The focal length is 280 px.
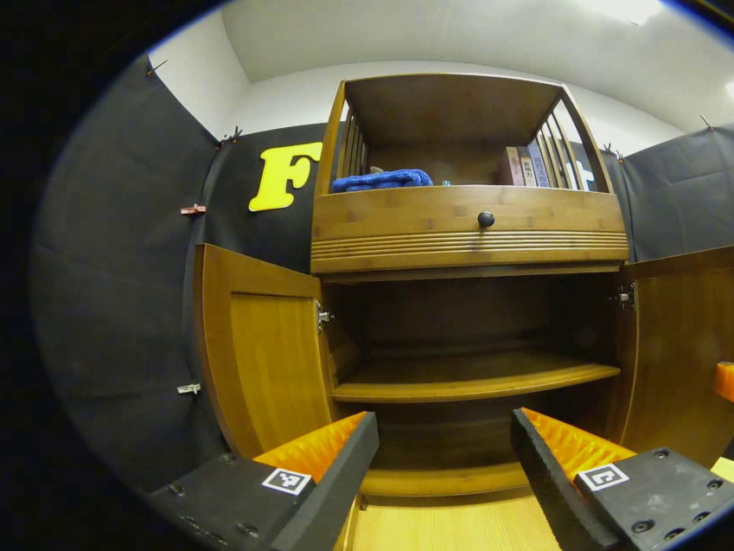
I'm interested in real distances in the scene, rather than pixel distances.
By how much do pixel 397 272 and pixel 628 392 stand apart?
0.488 meters

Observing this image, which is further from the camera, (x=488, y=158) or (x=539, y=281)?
(x=488, y=158)

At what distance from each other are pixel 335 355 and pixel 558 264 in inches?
17.54

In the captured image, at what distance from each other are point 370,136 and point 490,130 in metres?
0.402

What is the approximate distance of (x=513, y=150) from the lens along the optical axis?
0.651 meters

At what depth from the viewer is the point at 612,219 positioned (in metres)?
0.344

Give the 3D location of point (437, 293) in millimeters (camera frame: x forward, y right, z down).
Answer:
(746, 195, 57)

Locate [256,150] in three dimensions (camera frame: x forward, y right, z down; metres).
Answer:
(1.023, -0.515, -0.595)

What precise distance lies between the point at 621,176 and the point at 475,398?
1.431m

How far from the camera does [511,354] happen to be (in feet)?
1.999

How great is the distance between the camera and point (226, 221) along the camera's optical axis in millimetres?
967

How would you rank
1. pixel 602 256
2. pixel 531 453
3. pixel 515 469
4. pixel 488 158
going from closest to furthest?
pixel 531 453 < pixel 602 256 < pixel 515 469 < pixel 488 158

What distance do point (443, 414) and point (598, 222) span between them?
0.733 meters

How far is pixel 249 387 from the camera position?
215mm

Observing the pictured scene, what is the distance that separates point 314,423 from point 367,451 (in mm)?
270

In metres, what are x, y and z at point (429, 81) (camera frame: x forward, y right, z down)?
(0.544, 0.115, -0.577)

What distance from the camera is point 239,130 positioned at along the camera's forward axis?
107.6cm

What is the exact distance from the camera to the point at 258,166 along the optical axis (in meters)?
1.003

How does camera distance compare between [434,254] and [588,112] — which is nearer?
[434,254]

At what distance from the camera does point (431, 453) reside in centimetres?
58.6

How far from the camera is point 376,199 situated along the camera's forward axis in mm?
456

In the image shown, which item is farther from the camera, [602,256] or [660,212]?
[660,212]

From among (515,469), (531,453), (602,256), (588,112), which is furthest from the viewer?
(588,112)
